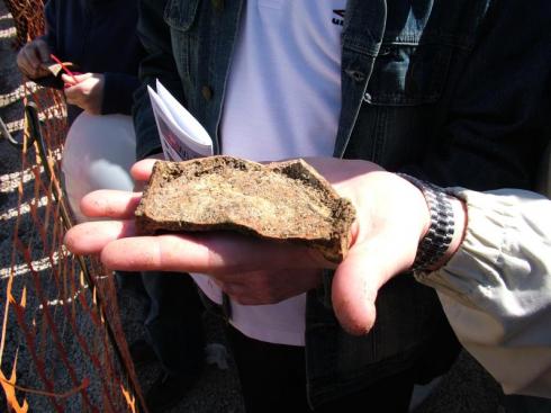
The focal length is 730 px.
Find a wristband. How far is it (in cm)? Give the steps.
Pixel: (436, 226)
Endpoints: (432, 183), (433, 265)
Span in pixels = √((433 - 432)² + (265 - 183)²) = 82 px
True span ≈ 4.8 cm
Distance = focal length × true span / span in pixels = 730 × 4.8 / 82 = 42.7 cm
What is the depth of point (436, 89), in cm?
49.4
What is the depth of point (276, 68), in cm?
50.3
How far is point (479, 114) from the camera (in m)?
0.48
